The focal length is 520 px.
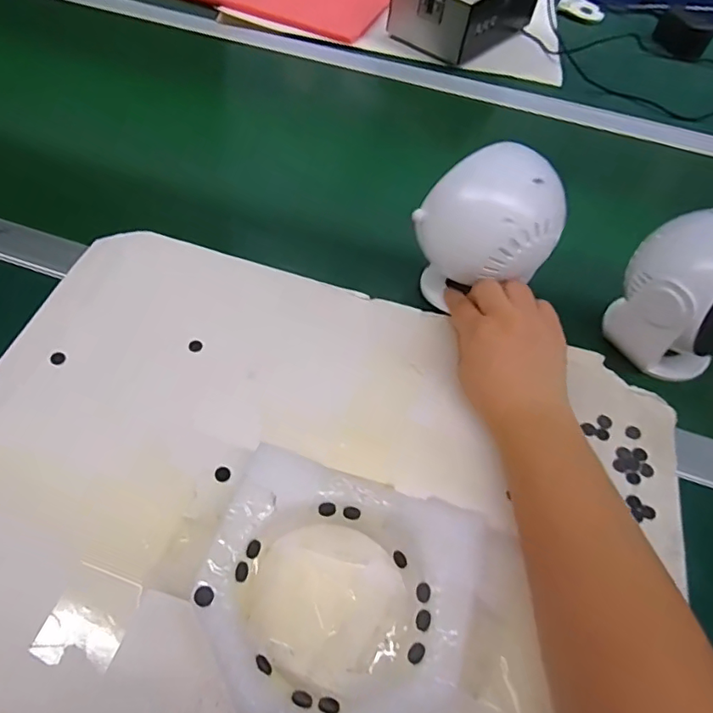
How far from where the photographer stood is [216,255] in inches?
17.78

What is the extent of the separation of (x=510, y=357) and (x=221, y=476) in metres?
0.211

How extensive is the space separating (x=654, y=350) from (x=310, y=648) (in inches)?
13.16

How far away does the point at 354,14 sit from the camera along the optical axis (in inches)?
36.77

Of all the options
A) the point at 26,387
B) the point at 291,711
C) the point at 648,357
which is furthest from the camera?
the point at 648,357

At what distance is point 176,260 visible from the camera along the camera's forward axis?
43.8 centimetres

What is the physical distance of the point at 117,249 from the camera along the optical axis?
1.422 ft

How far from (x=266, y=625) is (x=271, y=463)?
9.2 cm

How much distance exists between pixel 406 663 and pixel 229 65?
1416mm

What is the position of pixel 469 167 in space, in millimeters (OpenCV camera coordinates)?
(80, -135, 374)

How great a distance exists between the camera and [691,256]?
39.0 centimetres

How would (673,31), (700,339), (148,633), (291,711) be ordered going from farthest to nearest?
(673,31), (700,339), (148,633), (291,711)

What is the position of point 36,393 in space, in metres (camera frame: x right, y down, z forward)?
(-0.232, 0.027, 0.358)

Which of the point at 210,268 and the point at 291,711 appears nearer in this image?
the point at 291,711

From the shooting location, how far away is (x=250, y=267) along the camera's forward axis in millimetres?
449

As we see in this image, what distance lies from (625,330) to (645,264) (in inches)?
2.24

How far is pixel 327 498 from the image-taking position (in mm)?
311

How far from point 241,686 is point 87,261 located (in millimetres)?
348

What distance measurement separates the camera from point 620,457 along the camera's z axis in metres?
0.394

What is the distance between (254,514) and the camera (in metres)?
0.298

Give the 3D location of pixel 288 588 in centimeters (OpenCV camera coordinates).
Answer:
(-4.2, 13.9, 31.4)

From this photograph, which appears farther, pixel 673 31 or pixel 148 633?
pixel 673 31
